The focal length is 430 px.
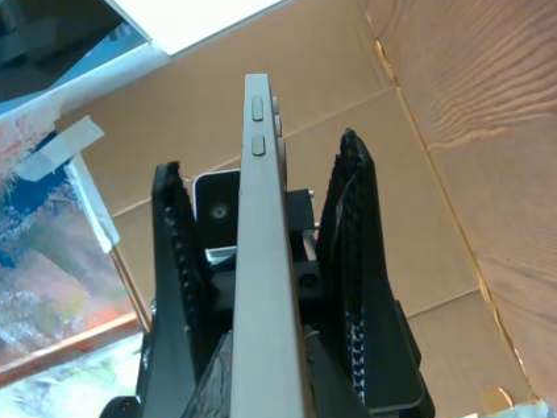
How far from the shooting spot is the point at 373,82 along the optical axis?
732 millimetres

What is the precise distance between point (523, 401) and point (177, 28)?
0.866 meters

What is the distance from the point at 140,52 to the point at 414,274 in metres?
0.621

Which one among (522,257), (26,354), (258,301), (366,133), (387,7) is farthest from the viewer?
(26,354)

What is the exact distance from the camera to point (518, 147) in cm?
44.7

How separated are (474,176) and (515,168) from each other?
4.56 inches

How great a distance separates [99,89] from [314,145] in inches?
15.91

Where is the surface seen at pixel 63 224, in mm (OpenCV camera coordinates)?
(-407, 30, 788)

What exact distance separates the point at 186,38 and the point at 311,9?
220 mm

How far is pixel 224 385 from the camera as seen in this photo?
2.75 inches

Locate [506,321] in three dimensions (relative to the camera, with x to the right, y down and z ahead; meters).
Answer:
(0.379, 0.186, 0.727)

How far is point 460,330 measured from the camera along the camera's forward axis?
757 millimetres

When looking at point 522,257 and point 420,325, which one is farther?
point 420,325

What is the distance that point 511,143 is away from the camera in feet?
1.500

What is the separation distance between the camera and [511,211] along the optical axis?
0.529 meters

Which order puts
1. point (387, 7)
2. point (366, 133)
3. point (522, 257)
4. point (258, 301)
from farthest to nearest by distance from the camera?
1. point (366, 133)
2. point (387, 7)
3. point (522, 257)
4. point (258, 301)

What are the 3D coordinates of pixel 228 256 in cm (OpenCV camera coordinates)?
(-2.4, 2.3, 20.6)

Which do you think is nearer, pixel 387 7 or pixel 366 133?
pixel 387 7

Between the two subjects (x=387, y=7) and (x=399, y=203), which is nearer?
(x=387, y=7)

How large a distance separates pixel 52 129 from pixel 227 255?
2.352 feet

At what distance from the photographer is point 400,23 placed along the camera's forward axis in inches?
23.80

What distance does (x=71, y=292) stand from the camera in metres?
0.798

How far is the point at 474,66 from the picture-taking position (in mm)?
461
